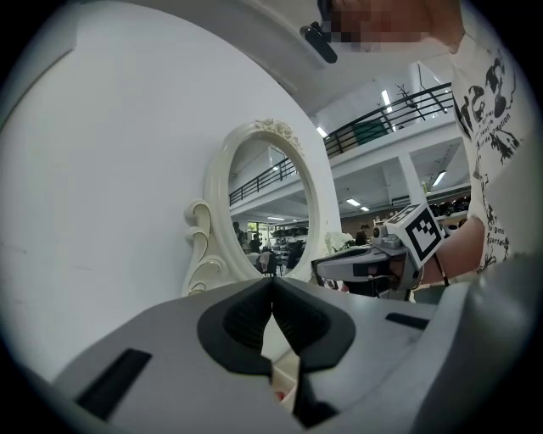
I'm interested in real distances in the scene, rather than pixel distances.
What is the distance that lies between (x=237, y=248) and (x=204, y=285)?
0.401 ft

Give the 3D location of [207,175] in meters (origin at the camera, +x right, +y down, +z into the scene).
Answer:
(-0.166, -0.103, 0.310)

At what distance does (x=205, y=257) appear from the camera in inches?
10.90

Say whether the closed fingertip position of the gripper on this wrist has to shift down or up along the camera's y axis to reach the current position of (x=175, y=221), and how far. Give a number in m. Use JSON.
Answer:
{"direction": "up", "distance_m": 0.037}

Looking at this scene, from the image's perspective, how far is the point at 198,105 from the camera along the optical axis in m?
0.337

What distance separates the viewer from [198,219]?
0.281 metres

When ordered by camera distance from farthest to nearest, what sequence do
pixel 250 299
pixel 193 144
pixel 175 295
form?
pixel 193 144 > pixel 175 295 > pixel 250 299

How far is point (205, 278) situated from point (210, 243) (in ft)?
0.280

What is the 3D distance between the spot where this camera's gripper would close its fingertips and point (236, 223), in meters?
0.284

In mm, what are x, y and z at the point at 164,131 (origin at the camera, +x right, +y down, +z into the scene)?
(-310, -243, 269)

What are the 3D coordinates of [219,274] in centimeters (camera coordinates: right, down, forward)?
(-12.7, 14.7, 28.9)

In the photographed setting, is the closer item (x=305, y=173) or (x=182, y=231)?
(x=182, y=231)

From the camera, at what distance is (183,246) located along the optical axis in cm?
27.8

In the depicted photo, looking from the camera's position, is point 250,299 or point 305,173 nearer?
point 250,299

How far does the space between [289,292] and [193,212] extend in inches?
11.13

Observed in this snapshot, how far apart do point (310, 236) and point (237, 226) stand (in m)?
0.420

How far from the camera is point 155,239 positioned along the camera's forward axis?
0.244 meters

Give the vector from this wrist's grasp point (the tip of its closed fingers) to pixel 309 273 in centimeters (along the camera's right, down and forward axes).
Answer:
(16.6, 21.0, 42.5)

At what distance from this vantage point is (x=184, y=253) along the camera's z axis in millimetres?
276

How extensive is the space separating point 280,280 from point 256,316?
34 millimetres

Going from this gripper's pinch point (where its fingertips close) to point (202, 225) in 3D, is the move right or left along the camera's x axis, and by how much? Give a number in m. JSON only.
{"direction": "left", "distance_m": 0.170}

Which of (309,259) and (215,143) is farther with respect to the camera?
(309,259)

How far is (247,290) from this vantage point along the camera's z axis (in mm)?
80

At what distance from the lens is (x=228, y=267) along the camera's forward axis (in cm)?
30.4

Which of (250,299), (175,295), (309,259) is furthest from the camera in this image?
(309,259)

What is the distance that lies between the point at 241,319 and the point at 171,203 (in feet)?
1.068

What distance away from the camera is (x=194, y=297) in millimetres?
66
